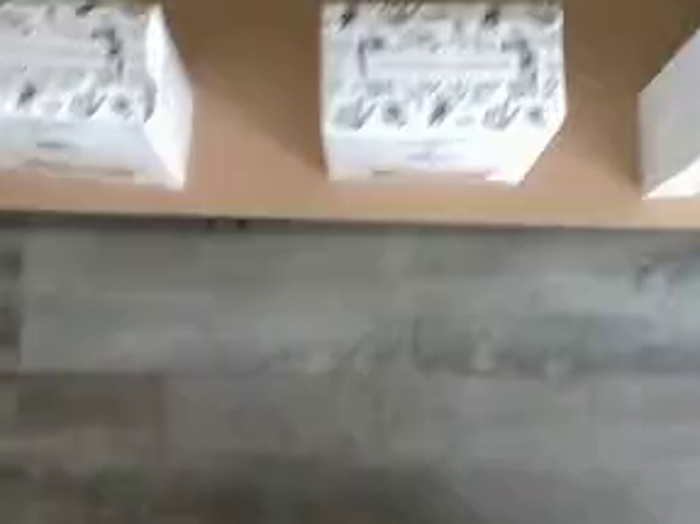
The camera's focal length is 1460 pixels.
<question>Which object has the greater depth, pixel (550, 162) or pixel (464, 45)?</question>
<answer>pixel (550, 162)</answer>
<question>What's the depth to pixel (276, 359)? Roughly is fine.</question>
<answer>99 centimetres</answer>
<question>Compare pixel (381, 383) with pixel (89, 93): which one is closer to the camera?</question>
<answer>pixel (89, 93)</answer>
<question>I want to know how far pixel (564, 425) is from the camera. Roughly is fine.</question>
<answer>98 centimetres</answer>
